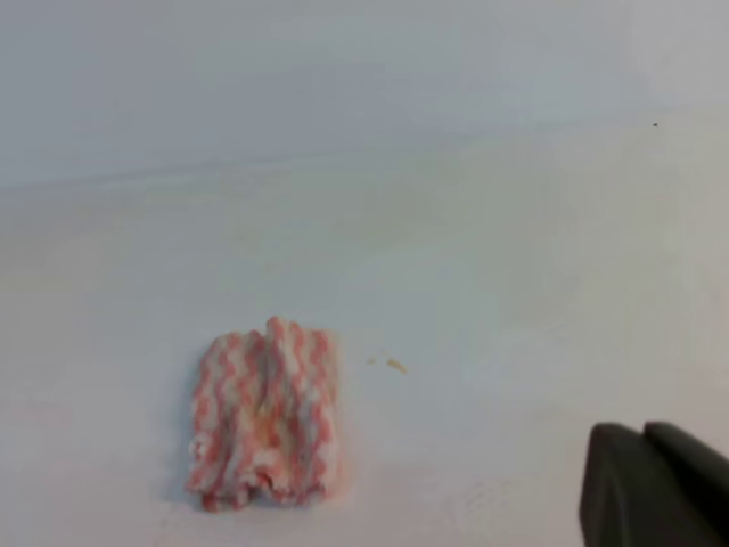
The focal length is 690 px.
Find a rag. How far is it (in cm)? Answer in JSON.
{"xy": [264, 416], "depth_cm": 33.7}
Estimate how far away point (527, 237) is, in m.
0.449
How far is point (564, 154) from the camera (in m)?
0.530
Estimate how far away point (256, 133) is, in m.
0.563
